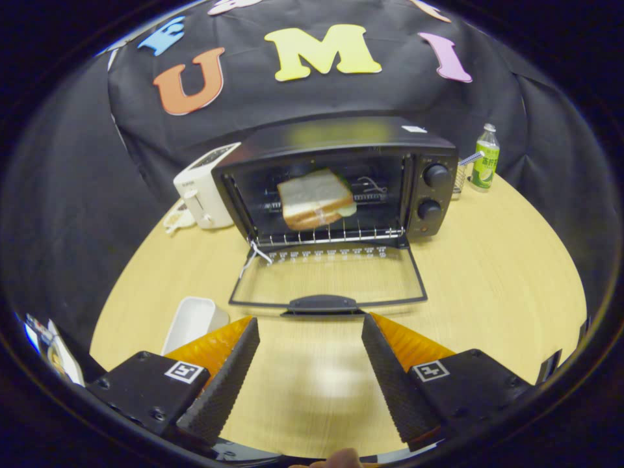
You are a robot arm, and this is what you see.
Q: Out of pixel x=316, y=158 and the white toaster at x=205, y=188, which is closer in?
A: pixel x=316, y=158
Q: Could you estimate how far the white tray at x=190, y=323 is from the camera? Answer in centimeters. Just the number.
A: 23
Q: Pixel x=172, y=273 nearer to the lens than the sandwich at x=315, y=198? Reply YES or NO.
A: NO
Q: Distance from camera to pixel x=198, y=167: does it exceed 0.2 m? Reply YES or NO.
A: YES
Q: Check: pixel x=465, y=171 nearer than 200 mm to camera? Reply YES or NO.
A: NO
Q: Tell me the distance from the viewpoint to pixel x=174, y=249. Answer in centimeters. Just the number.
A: 40
